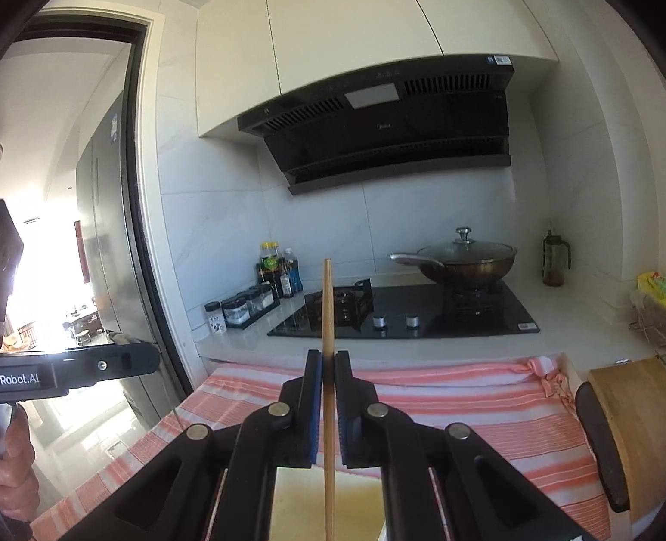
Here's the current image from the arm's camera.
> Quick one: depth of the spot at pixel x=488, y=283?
24.2 inches
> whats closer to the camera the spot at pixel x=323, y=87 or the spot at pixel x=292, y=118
The spot at pixel x=323, y=87
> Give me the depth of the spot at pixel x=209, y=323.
31.0 inches
